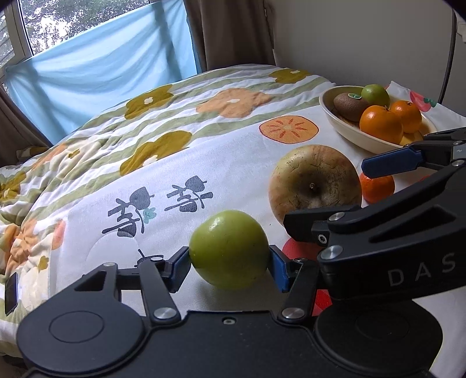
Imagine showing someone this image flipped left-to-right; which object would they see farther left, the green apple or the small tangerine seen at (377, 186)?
the small tangerine
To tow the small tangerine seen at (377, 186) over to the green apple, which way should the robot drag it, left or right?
left
